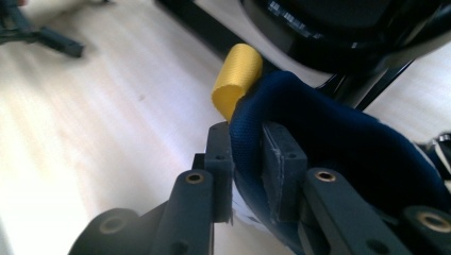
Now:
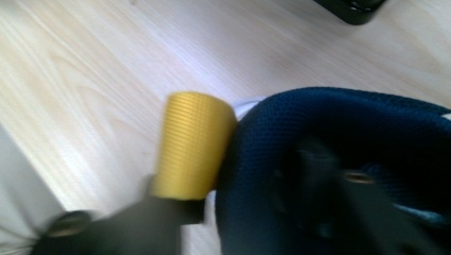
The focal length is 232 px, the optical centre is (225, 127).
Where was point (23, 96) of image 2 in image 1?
[21, 165]
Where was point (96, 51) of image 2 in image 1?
[100, 134]
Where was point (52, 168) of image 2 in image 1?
[26, 243]
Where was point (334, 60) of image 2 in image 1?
hidden
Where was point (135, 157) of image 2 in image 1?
hidden
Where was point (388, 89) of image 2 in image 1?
hidden
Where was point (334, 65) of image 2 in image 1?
hidden
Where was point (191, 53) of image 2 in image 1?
[183, 148]
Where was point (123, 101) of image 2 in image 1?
[115, 183]
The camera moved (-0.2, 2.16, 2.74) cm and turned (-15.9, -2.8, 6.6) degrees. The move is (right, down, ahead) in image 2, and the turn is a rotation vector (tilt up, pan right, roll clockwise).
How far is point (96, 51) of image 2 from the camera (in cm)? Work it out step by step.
Match in image 1: (100, 134)
Lens distortion: small
With the camera's turn undone = (100, 134) rotated by (15.9, 2.8, -6.6) degrees = (110, 83)
Parallax in y = 83 − 51 = 32 px
Pixels from centre = 83 − 127 = -44 px
Depth = (focal length × move down − pixels from centre × move ahead) ÷ parallax = (232 × 2.16 − (-44) × 2.74) ÷ 32 = (501.12 − (-120.56)) ÷ 32 = 621.68 ÷ 32 = 19.4 cm
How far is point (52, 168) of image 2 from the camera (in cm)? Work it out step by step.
Match in image 1: (26, 243)
Lens distortion: small
With the camera's turn undone = (26, 243) rotated by (15.9, 2.8, -6.6) degrees = (72, 186)
Parallax in x = 72 − 52 = 20 px
Pixels from centre = 72 − 225 = -153 px
Depth = (focal length × move right − pixels from centre × move ahead) ÷ parallax = (232 × (-0.2) − (-153) × 2.74) ÷ 20 = (-46.4 − (-419.22)) ÷ 20 = 372.82 ÷ 20 = 18.6 cm
